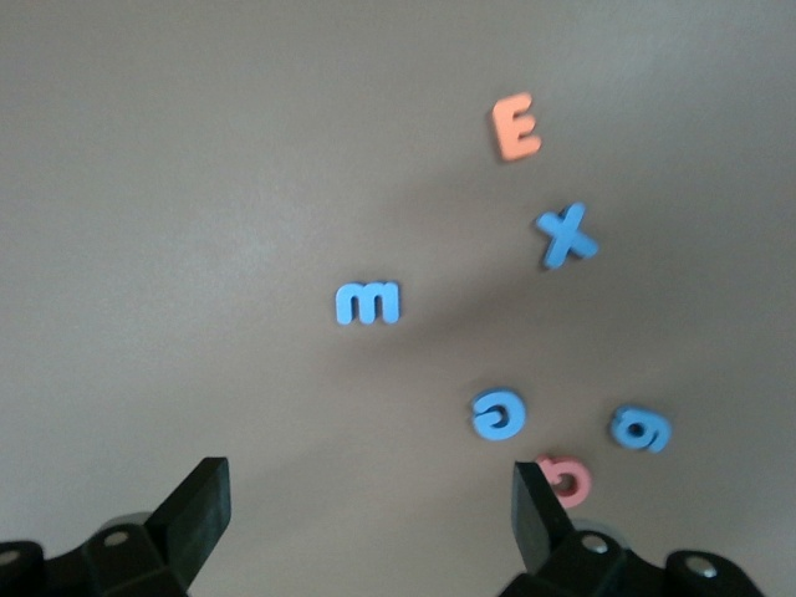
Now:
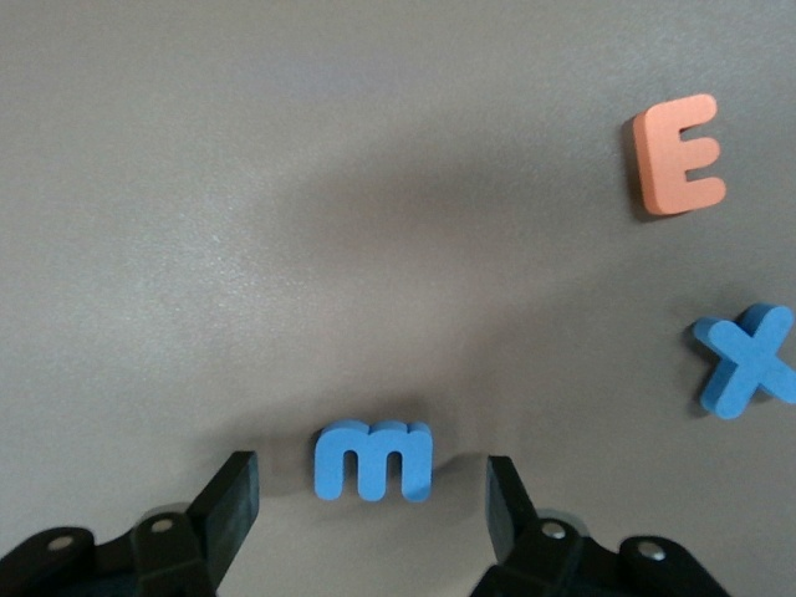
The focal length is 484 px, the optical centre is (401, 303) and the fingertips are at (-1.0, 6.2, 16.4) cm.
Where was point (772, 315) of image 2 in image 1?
[573, 208]
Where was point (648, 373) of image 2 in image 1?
[514, 248]
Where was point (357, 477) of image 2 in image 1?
[359, 311]
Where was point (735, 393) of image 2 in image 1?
[558, 254]
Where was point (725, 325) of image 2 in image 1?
[548, 215]
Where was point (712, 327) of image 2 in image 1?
[542, 217]
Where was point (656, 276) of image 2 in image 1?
[511, 193]
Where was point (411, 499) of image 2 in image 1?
[388, 323]
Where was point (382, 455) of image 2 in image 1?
[371, 298]
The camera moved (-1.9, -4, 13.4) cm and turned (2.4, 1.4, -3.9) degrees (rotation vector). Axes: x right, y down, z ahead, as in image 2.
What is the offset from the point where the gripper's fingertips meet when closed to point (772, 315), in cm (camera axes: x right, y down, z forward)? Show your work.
Same point in image 1: (573, 208)
Lens distortion: small
Without the rotation = (573, 208) rotated by (-2.4, -1.4, 3.9) degrees = (564, 241)
Parallax in x = 564 − 772 = -208 px
Pixels from centre = 564 − 401 = 163 px
Depth = (focal length × move right − pixels from centre × move ahead) / parallax = (484 × (-1.9) − 163 × 13.4) / (-208) = (-919.6 − 2184.2) / (-208) = -3103.8 / (-208) = 14.9 cm
Right of the camera ≈ 11.6 cm
Down from the camera ≈ 0.4 cm
From the fingertips = (right, down, depth) − fingertips = (11.6, 0.4, 14.9) − (-1.0, 6.2, 16.4) = (12.6, -5.8, -1.5) cm
Between the fingers? no
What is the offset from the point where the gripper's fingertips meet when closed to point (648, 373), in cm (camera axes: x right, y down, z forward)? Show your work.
Same point in image 1: (514, 248)
Lens distortion: small
Without the rotation = (514, 248) rotated by (-2.4, -1.4, 3.9) degrees = (504, 276)
Parallax in x = 504 − 648 = -144 px
Pixels from centre = 504 − 401 = 103 px
Depth = (focal length × move right − pixels from centre × move ahead) / parallax = (484 × (-1.9) − 103 × 13.4) / (-144) = (-919.6 − 1380.2) / (-144) = -2299.8 / (-144) = 16.0 cm
Right of the camera = (x − centre x) × depth / focal length = (648 − 401) × 16.0 / 484 = 8.2 cm
Down from the camera = (y − centre y) × depth / focal length = (373 − 303) × 16.0 / 484 = 2.3 cm
From the fingertips = (right, down, depth) − fingertips = (8.2, 2.3, 16.0) − (-1.0, 6.2, 16.4) = (9.2, -3.9, -0.4) cm
Between the fingers? no
